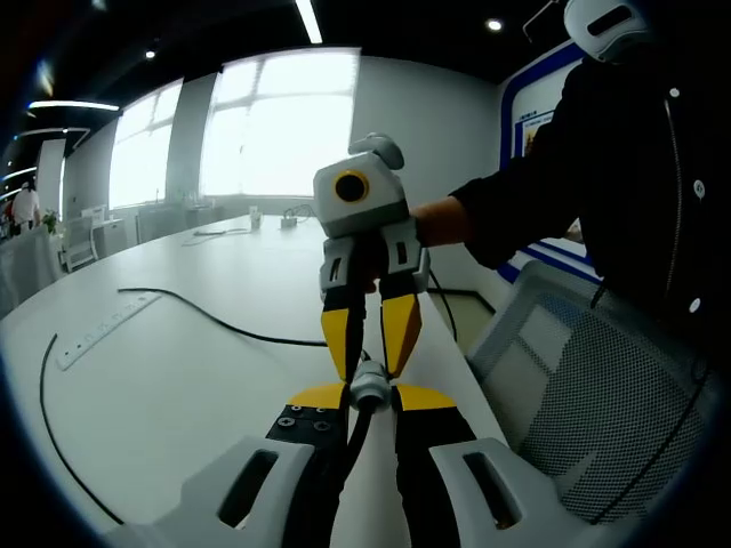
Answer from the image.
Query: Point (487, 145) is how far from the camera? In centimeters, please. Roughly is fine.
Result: Looks like 204 cm.
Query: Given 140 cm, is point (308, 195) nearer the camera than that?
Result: No.
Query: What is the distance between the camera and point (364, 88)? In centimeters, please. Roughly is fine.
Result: About 190 cm.
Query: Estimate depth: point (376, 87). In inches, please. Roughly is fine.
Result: About 74 in.
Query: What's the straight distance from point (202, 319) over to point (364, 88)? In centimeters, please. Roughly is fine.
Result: About 252 cm, straight-line.
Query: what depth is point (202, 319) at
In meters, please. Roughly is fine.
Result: Looks like 0.33 m.
